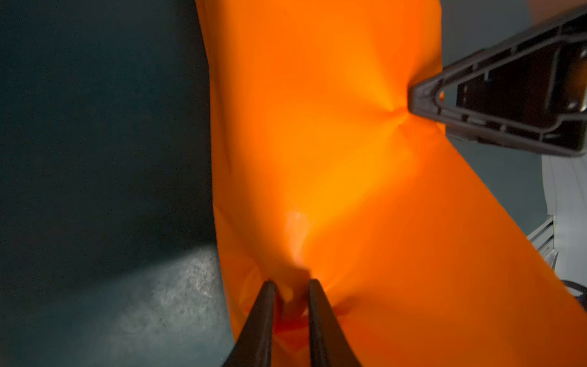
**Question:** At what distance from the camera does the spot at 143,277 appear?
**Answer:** 128 millimetres

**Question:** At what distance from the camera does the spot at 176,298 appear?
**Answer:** 136 millimetres

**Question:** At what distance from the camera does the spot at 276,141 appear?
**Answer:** 85 millimetres

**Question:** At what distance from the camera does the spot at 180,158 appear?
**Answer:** 134 millimetres

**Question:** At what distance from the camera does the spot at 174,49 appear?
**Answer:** 129 millimetres

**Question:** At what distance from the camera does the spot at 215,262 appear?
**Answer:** 146 millimetres

